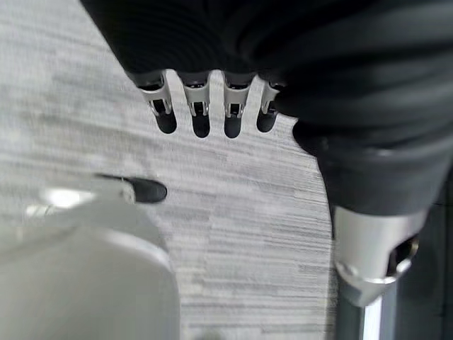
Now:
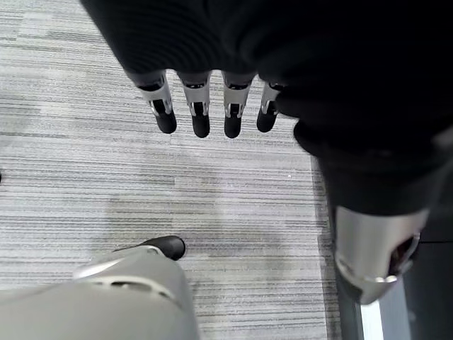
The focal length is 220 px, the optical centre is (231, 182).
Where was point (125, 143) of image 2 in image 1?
hidden
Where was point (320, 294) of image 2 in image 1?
hidden
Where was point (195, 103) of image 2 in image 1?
on the gripper
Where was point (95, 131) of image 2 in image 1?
hidden
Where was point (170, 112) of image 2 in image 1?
on the gripper
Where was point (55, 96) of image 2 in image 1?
hidden
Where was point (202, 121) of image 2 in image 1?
on the gripper
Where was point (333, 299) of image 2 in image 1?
hidden
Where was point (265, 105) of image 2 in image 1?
on the gripper
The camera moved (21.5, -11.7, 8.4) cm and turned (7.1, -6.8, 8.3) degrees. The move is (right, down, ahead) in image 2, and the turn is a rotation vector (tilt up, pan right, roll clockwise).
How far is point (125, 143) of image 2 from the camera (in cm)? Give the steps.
Match in image 1: hidden, so can't triangulate
Depth ≈ 59.7 cm
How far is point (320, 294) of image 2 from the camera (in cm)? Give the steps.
Match in image 1: hidden, so can't triangulate
Depth ≈ 59.4 cm
